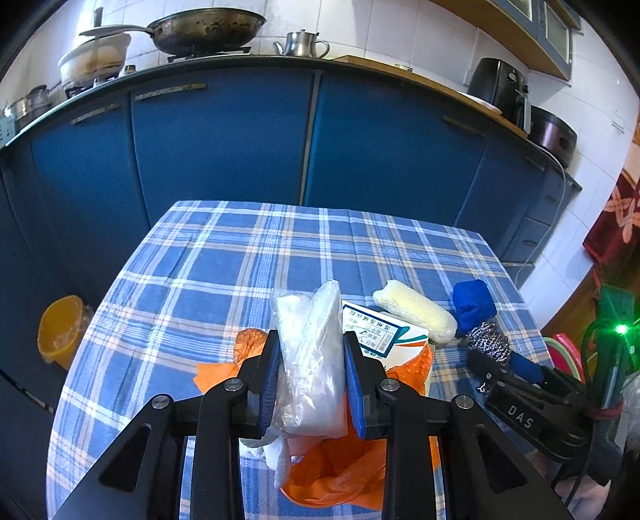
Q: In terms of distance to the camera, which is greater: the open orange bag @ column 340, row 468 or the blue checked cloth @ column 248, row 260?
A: the blue checked cloth
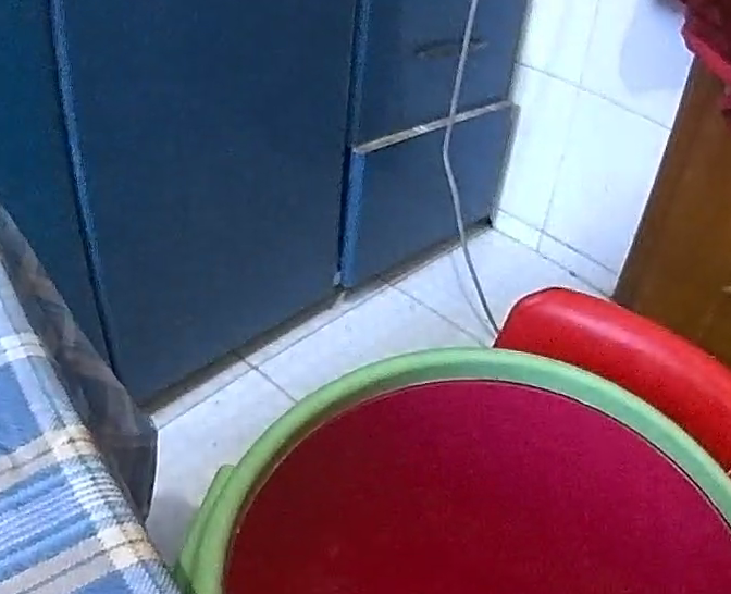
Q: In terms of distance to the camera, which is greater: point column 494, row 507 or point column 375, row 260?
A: point column 375, row 260
